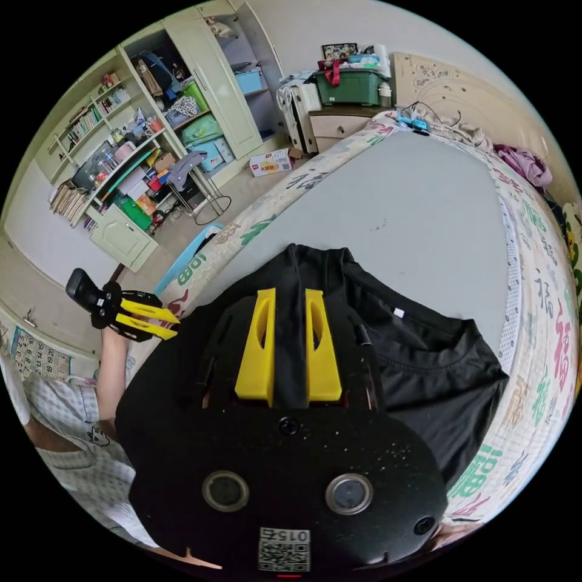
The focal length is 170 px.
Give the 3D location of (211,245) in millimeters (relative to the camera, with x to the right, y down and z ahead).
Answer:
(-222, -139, 448)

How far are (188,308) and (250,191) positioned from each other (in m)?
1.726

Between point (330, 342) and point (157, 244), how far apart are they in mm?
2492

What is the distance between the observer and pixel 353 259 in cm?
26.2

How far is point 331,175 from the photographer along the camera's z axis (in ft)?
1.407

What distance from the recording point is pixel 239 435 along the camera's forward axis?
41mm

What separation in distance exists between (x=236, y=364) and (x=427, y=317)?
259 millimetres

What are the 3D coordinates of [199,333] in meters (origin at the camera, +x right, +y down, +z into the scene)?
(-0.166, 0.072, 0.286)

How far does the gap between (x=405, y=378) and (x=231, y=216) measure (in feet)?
5.665

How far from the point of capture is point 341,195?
374 millimetres

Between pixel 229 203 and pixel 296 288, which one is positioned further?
pixel 229 203

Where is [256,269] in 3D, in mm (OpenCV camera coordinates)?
(-64, -50, 333)

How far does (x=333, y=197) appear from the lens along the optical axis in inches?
14.85

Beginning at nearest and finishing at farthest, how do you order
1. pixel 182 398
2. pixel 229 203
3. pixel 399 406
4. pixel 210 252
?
pixel 399 406 < pixel 182 398 < pixel 210 252 < pixel 229 203

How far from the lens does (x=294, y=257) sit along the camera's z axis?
11.56 inches

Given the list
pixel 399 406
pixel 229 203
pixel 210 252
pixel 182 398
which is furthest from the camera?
pixel 229 203

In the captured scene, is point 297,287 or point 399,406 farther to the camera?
point 297,287

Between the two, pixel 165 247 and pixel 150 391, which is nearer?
pixel 150 391

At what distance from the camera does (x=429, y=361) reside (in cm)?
17.3

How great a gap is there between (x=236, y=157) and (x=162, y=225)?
1.450 meters

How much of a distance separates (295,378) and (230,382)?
181 millimetres

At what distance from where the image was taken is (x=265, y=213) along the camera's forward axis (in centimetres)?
44.5

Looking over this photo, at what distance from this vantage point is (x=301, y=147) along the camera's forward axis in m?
1.528
